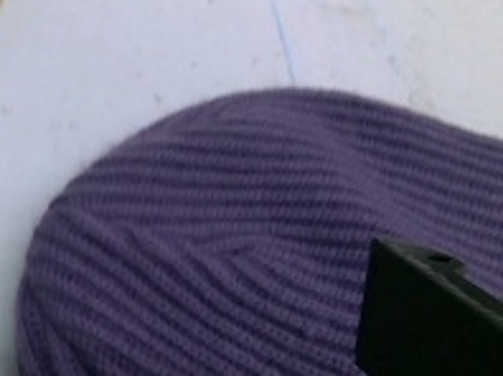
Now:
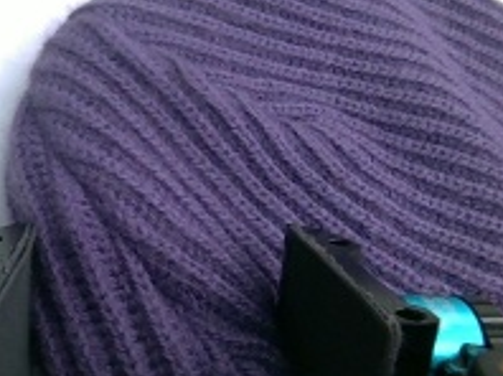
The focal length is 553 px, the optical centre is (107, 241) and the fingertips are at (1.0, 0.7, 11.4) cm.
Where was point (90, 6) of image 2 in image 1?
[63, 197]
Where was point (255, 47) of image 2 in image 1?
[195, 201]
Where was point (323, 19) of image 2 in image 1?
[247, 166]
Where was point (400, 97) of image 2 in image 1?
[319, 216]
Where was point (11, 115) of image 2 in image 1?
[15, 294]
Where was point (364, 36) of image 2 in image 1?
[283, 173]
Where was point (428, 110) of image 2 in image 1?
[343, 223]
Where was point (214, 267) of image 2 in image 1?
out of view
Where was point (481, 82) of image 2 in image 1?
[397, 180]
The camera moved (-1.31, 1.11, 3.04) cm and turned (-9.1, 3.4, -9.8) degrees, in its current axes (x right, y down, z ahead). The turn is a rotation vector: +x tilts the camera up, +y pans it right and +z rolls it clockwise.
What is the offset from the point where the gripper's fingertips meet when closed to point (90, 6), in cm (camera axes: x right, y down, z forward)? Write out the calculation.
Same point in image 1: (63, 197)
Lens distortion: small
Corrected for the turn = (63, 197) rotated by (9.1, -3.4, 9.8) degrees = (44, 97)
Disparity in y = 97 − 6 = 91 px
Pixels from centre = 97 − 241 = -144 px
Depth = (focal length × move down − pixels from centre × move ahead) / disparity = (553 × 1.11 − (-144) × 3.04) / 91 = (613.83 − (-437.76)) / 91 = 1051.59 / 91 = 11.6 cm
Right of the camera = (x − centre x) × depth / focal length = (90 − 107) × 11.6 / 553 = -0.4 cm
Down from the camera = (y − centre y) × depth / focal length = (6 − 241) × 11.6 / 553 = -4.9 cm
From the fingertips = (right, down, depth) − fingertips = (-0.4, -4.9, 11.6) − (1.0, 0.7, 11.4) = (-1.4, -5.6, 0.2) cm
Would the fingertips close on that exact spot? no
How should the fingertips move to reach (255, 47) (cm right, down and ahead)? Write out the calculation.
Same point in image 1: (195, 201)
Lens distortion: small
Corrected for the turn = (195, 201) rotated by (9.1, -3.4, 9.8) degrees = (176, 125)
Disparity in x = 176 − 255 = -79 px
Pixels from centre = 176 − 107 = 69 px
Depth = (focal length × move right − pixels from centre × move ahead) / disparity = (553 × (-1.31) − 69 × 3.04) / (-79) = (-724.43 − 209.76) / (-79) = -934.19 / (-79) = 11.8 cm
Right of the camera = (x − centre x) × depth / focal length = (255 − 107) × 11.8 / 553 = 3.2 cm
Down from the camera = (y − centre y) × depth / focal length = (47 − 241) × 11.8 / 553 = -4.1 cm
From the fingertips = (right, down, depth) − fingertips = (3.2, -4.1, 11.8) − (1.0, 0.7, 11.4) = (2.2, -4.8, 0.4) cm
Would the fingertips close on that exact spot? no
